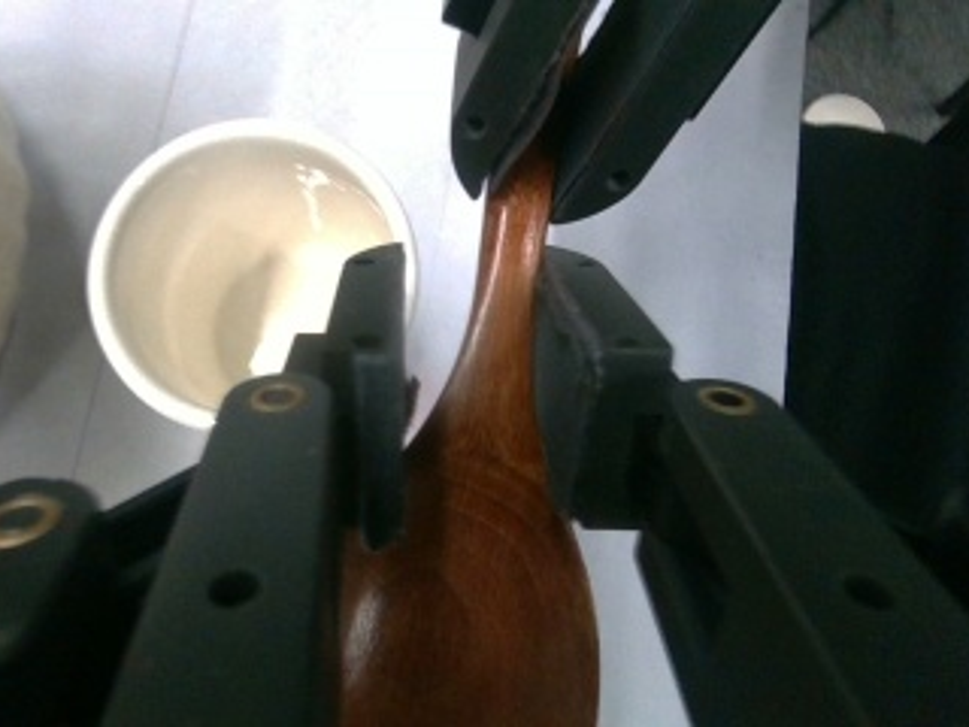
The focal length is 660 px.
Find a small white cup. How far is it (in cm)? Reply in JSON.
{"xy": [252, 204], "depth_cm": 15.3}
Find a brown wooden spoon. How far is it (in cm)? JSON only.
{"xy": [467, 613], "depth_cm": 8.5}
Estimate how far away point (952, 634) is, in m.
0.05
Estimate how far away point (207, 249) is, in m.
0.16
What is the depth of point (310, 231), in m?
0.17
